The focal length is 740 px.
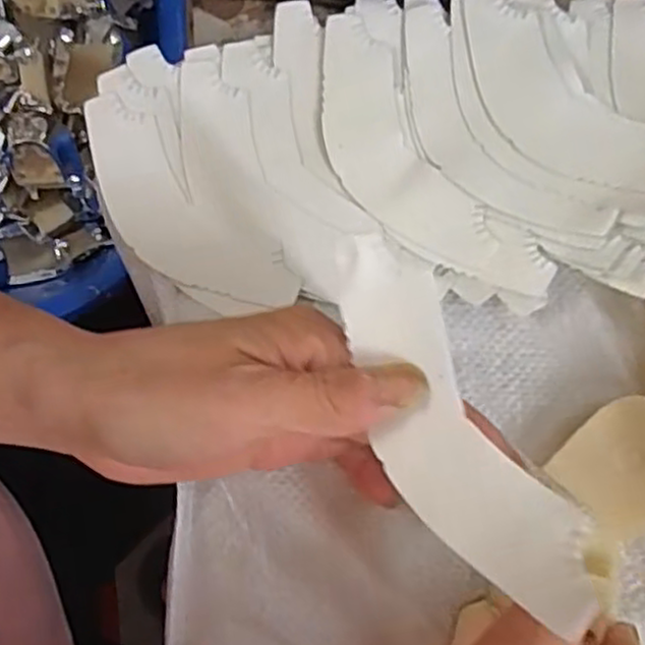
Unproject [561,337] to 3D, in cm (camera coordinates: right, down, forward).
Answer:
(9.3, 0.6, 30.1)

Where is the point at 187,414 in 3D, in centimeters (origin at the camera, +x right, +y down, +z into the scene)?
(-3.9, 2.6, 20.4)

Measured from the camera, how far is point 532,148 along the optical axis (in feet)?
0.960

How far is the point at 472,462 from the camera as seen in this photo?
0.673ft

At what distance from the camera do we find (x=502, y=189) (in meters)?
0.293

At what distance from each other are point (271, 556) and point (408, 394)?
109mm

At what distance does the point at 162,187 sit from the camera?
29.8 cm

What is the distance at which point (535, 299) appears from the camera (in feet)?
0.953

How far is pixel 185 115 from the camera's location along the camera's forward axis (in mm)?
304

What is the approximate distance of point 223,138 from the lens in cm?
30.4

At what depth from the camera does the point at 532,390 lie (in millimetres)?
299

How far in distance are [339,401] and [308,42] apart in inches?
6.84

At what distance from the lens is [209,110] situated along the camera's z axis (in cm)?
30.6

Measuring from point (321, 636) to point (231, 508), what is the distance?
0.189ft

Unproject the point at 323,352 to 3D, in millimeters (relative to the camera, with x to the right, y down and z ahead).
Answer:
(-1, 9, 219)
